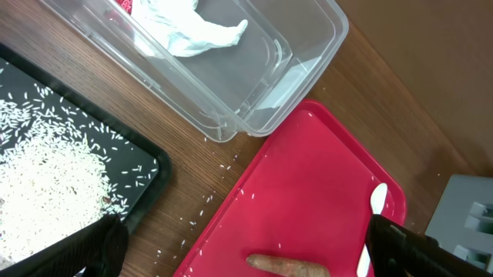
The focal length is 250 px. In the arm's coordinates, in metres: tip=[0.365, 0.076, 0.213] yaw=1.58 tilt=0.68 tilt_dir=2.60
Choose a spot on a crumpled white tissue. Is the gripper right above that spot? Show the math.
Crumpled white tissue: at (193, 31)
Going straight down, the gripper lands at: (172, 185)
Gap right in the picture ≈ 0.014 m
Gap up in the picture ≈ 0.186 m
Picture right, in the arm's axes = (cos(yaw), sin(yaw)) = (cos(1.58), sin(1.58)) = (-0.009, 1.000)
Picture up, in the arm's axes = (-sin(yaw), cos(yaw)) = (-1.000, -0.009)
Move = gap right × picture right + gap up × picture up = 0.014 × (-0.009, 1.000) + 0.186 × (-1.000, -0.009) = (-0.186, 0.012) m
Goal = tip + move = (0.365, 0.076) + (-0.186, 0.012) = (0.179, 0.088) m
Distance to move = √((-0.186)² + 0.012²) = 0.186 m
Lined up (within 0.02 m)? 0.186 ≥ 0.02, so no
